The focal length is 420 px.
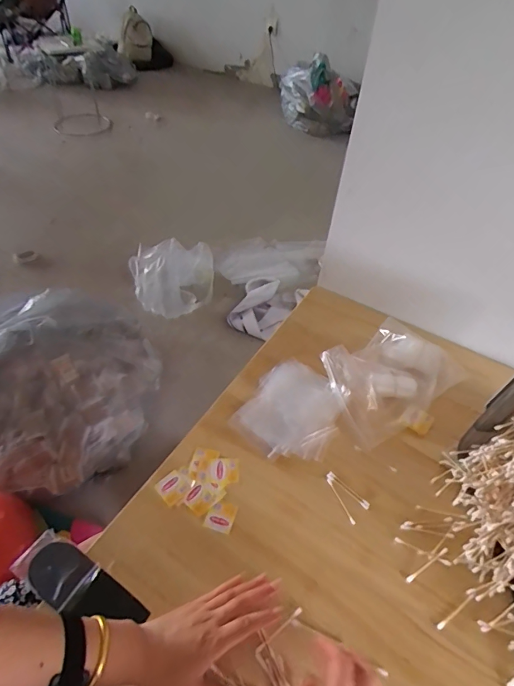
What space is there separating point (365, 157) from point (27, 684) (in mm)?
831

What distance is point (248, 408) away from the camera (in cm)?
71.4

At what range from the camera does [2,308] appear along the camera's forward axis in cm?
123.0

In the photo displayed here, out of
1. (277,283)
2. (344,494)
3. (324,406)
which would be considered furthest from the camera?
(277,283)

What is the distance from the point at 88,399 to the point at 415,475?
86.1cm

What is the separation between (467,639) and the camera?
0.511 metres

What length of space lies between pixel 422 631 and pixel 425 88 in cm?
78.6

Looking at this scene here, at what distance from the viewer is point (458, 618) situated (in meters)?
0.526

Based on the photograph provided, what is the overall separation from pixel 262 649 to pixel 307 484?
0.216m

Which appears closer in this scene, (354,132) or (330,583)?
(330,583)

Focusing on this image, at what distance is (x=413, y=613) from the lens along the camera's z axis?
52.9 centimetres

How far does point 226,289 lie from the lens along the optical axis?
1665 millimetres

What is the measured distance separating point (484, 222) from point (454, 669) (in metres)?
0.704

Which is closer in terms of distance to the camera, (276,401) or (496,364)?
(276,401)

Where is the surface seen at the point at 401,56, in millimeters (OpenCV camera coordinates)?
(220, -436, 639)

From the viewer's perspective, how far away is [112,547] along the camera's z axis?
56.9 cm

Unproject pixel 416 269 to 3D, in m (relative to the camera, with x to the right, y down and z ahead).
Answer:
(0.326, -0.150, 0.859)

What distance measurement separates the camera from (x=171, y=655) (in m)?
0.444

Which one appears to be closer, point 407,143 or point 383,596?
point 383,596

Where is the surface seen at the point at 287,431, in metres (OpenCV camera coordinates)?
(0.050, 0.146, 0.693)

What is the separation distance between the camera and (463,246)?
81.8 centimetres

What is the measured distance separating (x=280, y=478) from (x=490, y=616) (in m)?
0.312

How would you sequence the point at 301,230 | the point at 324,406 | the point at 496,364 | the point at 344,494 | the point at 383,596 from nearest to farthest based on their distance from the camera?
1. the point at 383,596
2. the point at 344,494
3. the point at 324,406
4. the point at 496,364
5. the point at 301,230
